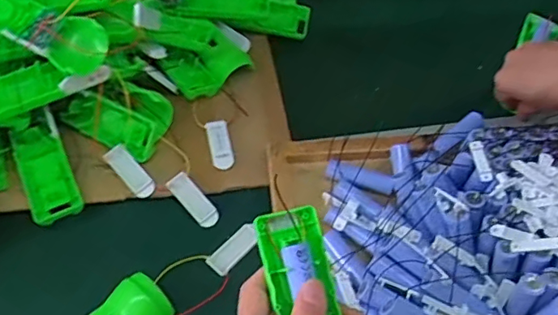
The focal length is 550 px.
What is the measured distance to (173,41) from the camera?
0.575 m

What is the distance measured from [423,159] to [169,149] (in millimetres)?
249

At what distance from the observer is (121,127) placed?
1.762 ft

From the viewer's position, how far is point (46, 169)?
51.0 centimetres

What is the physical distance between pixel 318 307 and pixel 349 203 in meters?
0.194

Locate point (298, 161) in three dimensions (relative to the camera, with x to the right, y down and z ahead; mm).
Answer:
(20, 4, 548)

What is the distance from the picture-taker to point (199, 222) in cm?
51.4

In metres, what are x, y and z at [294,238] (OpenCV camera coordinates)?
(0.010, 0.053, 0.359)

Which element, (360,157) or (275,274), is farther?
(360,157)

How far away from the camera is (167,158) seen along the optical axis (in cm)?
54.4

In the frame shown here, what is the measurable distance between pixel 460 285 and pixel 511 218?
70 mm

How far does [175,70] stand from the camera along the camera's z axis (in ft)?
1.915

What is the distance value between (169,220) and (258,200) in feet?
0.285

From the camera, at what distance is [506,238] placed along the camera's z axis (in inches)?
17.36

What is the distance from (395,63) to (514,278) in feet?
2.156

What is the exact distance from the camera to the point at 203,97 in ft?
1.943

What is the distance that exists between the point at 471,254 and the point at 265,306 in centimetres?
19.9

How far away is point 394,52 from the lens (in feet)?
3.290

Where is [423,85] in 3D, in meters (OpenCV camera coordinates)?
(0.288, -0.143, 1.086)

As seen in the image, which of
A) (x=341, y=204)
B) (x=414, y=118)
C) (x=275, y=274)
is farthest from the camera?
(x=414, y=118)

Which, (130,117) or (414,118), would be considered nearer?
(130,117)

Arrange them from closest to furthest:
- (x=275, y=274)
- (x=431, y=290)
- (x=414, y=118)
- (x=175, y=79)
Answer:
(x=275, y=274)
(x=431, y=290)
(x=175, y=79)
(x=414, y=118)
